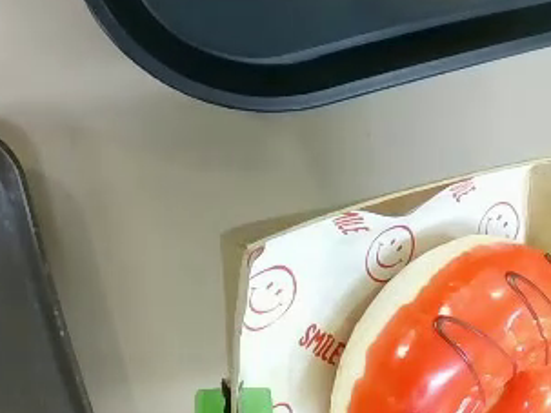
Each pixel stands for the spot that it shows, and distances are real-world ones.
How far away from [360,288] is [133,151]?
7.57 inches

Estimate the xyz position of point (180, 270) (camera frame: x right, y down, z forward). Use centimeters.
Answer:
(-5.0, 3.4, 34.4)

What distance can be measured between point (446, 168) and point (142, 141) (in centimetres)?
16.4

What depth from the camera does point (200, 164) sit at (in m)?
0.34

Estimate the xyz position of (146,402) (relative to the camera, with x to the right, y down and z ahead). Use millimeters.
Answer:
(-73, 111, 356)

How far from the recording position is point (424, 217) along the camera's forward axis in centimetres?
17.2

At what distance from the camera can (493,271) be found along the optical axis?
16.6cm

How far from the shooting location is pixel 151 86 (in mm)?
324

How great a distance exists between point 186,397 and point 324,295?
0.729ft

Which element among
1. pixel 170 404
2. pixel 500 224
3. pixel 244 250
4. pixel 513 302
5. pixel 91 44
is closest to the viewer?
pixel 244 250

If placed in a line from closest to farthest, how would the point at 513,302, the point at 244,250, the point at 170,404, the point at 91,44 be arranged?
1. the point at 244,250
2. the point at 513,302
3. the point at 91,44
4. the point at 170,404

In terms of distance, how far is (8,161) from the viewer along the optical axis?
0.989 ft

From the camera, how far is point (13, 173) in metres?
0.31

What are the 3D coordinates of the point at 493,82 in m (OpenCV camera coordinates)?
(0.121, -0.069, 0.349)

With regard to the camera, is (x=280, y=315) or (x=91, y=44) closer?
(x=280, y=315)

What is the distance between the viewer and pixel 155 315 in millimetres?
347

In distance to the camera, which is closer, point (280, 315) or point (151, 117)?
point (280, 315)

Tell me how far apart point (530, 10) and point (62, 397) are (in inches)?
11.85

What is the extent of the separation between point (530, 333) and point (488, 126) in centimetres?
20.8

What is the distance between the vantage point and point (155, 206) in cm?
33.6

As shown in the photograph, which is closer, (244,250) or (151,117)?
(244,250)

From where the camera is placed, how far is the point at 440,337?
0.520 ft

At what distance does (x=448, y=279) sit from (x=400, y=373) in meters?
0.03
